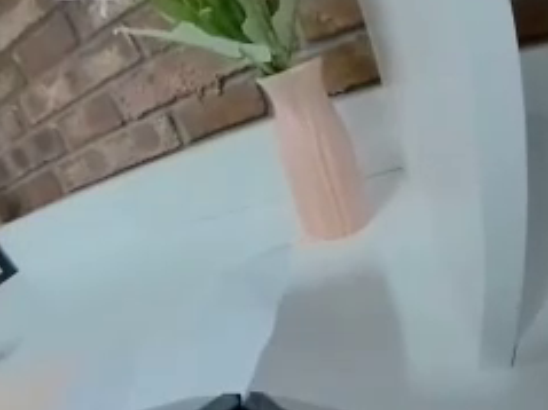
the vase width, estimated (cm) = 5.1
